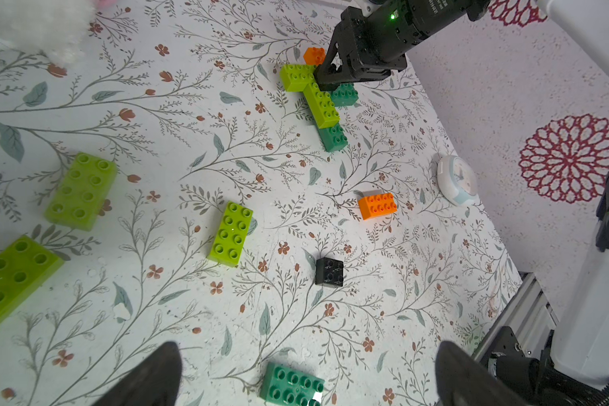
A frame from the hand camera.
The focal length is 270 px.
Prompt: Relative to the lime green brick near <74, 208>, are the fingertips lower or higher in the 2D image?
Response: lower

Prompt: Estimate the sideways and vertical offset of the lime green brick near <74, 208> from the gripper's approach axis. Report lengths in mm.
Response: left: 214, then down: 25

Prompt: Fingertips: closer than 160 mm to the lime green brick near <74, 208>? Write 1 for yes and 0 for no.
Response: 0

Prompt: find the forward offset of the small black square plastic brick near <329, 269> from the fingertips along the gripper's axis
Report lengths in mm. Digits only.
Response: 213

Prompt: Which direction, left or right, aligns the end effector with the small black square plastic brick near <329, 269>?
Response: right

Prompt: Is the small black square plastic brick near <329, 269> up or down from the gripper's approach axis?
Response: down

